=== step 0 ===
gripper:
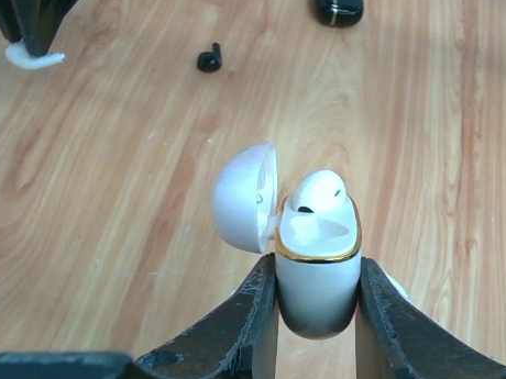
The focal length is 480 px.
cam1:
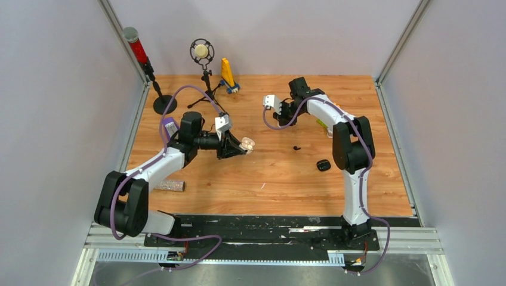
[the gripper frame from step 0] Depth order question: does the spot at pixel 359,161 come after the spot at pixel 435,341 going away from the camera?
Yes.
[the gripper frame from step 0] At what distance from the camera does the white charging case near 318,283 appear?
11.2 cm.
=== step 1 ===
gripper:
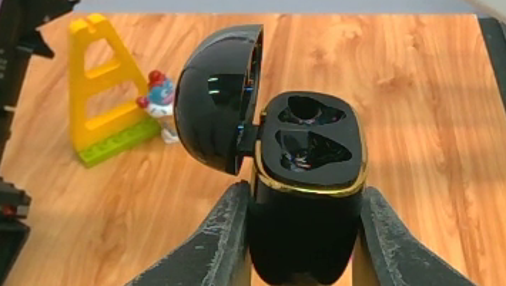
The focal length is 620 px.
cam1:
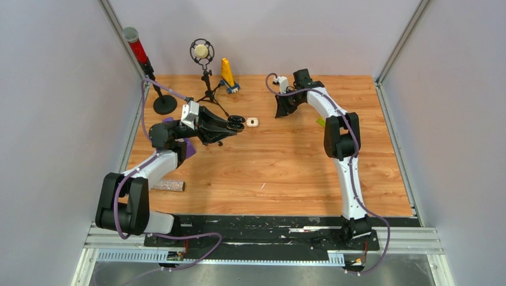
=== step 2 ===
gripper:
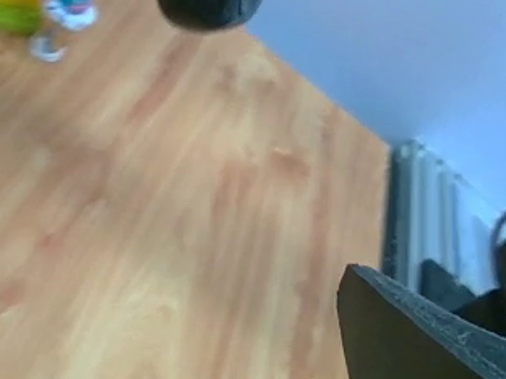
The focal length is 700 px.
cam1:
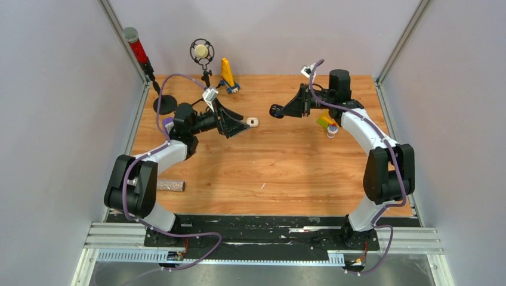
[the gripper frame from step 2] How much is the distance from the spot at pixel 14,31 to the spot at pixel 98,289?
21.9 cm.
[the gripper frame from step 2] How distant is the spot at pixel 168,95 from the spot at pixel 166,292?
20.3 cm.
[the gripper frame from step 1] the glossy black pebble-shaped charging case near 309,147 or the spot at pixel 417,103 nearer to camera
The glossy black pebble-shaped charging case near 309,147.
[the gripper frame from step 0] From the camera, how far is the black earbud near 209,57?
37.2 cm.
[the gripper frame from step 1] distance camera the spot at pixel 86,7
91.9 cm.
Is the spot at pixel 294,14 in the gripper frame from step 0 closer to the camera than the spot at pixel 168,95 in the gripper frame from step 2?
Yes.
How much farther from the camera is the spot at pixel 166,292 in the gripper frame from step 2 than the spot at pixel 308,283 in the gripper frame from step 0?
34.8 cm.
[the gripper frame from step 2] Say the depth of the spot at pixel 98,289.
42.5 cm.
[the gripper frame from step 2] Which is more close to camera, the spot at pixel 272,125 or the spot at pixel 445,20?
The spot at pixel 272,125.
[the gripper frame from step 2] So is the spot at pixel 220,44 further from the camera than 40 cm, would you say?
Yes.
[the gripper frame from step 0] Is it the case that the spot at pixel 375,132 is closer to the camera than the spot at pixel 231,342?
No.
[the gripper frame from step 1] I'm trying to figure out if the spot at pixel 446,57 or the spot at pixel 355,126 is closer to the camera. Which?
The spot at pixel 355,126.
